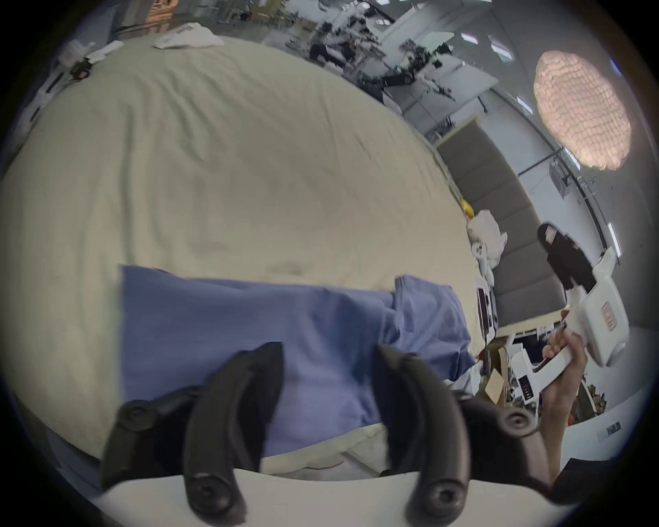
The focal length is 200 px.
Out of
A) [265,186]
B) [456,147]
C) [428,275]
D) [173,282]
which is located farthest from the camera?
[456,147]

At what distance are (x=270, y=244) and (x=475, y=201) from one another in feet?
3.436

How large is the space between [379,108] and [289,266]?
0.865m

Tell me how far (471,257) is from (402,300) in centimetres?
58.7

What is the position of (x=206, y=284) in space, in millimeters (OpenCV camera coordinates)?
(-83, 14, 113)

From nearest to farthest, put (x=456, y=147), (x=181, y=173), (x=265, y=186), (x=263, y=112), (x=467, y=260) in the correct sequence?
(x=181, y=173) < (x=265, y=186) < (x=263, y=112) < (x=467, y=260) < (x=456, y=147)

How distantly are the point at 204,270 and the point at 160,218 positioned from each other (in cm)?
6.5

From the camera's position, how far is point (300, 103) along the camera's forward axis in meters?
0.309

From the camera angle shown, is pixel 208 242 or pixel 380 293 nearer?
pixel 208 242

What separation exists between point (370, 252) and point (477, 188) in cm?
95.6

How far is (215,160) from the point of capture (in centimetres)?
17.0

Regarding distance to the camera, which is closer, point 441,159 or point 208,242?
point 208,242

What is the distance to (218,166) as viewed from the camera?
170mm

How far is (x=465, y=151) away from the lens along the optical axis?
2.672 feet

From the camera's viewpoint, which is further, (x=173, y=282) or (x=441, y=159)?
(x=441, y=159)

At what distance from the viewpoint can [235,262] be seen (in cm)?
15.4

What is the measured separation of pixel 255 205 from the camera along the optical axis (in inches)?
7.22

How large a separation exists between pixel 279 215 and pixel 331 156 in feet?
0.541

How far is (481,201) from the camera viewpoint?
75.6cm

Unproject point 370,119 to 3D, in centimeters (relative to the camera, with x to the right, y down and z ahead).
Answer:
(12.9, -45.6, 49.6)

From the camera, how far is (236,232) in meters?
0.163

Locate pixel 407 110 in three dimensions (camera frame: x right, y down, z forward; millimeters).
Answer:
(1333, -2625, 2474)

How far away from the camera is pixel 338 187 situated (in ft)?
0.874
